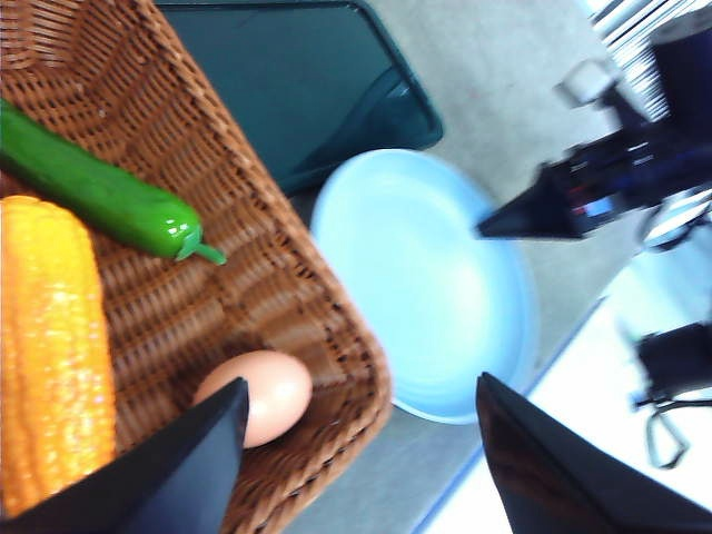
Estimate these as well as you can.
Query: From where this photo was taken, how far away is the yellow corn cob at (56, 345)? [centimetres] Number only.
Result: 19.1
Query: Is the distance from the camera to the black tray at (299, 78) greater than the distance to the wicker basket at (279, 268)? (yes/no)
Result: Yes.
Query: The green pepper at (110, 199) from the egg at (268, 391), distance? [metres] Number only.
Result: 0.118
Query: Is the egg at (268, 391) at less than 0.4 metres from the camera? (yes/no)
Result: Yes.
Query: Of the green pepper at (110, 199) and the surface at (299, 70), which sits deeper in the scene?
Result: surface at (299, 70)
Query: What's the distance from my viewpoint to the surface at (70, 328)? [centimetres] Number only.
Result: 19.7
